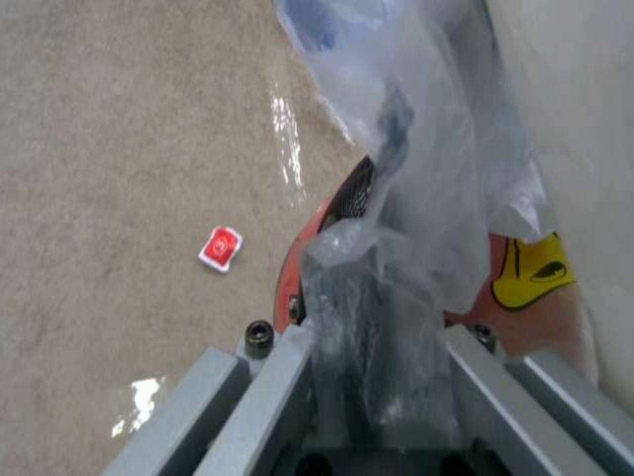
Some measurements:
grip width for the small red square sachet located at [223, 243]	4.1cm
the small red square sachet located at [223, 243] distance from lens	47.3cm
